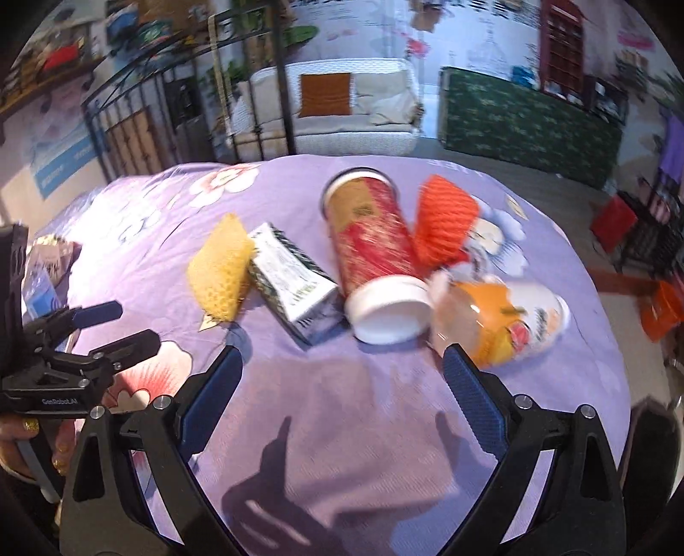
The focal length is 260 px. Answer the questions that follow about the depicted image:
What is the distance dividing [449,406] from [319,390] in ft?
0.31

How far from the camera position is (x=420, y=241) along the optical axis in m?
0.23

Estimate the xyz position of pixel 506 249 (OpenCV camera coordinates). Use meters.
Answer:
(0.200, -0.034, 0.279)

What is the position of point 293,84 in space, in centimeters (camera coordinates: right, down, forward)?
(-35.7, -135.0, 145.8)

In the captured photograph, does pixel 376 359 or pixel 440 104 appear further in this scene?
pixel 440 104

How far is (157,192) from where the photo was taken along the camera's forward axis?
0.48 metres

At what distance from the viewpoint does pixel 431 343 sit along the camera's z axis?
7.80 inches

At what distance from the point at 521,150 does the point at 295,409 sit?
2453mm

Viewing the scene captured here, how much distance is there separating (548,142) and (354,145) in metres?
1.80

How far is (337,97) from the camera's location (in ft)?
4.78

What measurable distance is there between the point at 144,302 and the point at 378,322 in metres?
0.27

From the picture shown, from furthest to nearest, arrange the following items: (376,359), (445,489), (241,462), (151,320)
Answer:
(151,320), (376,359), (241,462), (445,489)

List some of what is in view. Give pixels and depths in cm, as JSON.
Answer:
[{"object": "orange label", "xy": [500, 316], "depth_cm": 13.6}]

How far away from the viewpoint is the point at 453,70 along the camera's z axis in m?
1.43

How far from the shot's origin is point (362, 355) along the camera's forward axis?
20.0cm

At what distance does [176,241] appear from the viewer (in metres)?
0.33

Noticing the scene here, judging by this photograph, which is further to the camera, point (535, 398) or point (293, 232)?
point (293, 232)

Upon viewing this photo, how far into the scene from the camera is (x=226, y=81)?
669mm
